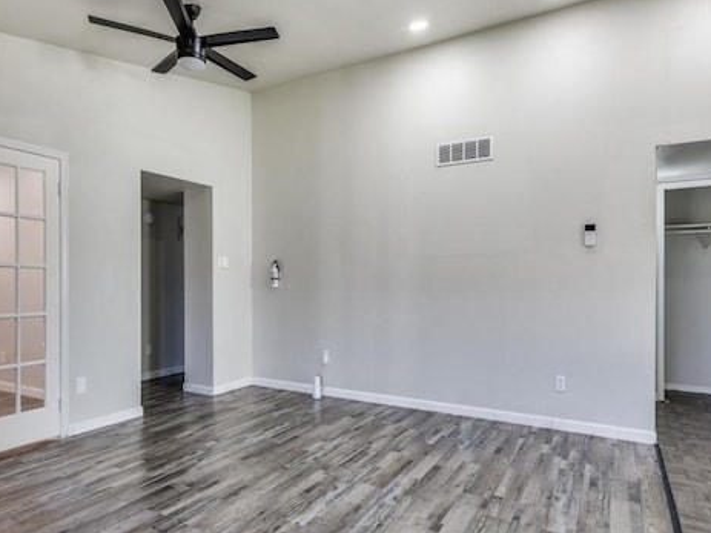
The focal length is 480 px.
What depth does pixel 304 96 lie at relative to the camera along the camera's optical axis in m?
5.60

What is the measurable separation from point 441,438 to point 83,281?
3394 millimetres

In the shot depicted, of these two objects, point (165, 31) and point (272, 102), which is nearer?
point (165, 31)

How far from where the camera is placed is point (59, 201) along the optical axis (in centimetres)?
399

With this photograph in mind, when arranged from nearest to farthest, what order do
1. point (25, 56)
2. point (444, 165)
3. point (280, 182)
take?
point (25, 56) → point (444, 165) → point (280, 182)

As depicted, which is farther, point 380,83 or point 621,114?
point 380,83

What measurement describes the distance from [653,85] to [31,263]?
17.2 ft

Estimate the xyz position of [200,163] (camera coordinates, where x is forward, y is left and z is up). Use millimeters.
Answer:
(5310, 1746, 1155)

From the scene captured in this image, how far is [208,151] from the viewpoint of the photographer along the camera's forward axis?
5.40m

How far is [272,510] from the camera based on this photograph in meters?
2.79

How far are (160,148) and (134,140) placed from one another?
300mm

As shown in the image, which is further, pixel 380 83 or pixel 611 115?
pixel 380 83

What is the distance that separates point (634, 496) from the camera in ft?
9.92

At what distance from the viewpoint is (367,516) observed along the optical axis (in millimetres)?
2726

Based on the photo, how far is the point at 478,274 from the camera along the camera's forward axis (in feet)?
15.1

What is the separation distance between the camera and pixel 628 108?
4015 millimetres

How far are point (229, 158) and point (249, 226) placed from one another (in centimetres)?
85

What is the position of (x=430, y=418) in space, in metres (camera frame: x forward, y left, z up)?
(4.59, -0.71, -1.45)

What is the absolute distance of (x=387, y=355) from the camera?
5.09 metres

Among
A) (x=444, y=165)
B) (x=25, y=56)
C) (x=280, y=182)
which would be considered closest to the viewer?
(x=25, y=56)

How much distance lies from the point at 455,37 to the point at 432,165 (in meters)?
1.25

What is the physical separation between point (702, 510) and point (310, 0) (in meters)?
4.38

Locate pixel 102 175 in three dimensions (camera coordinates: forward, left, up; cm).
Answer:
(433, 234, 84)
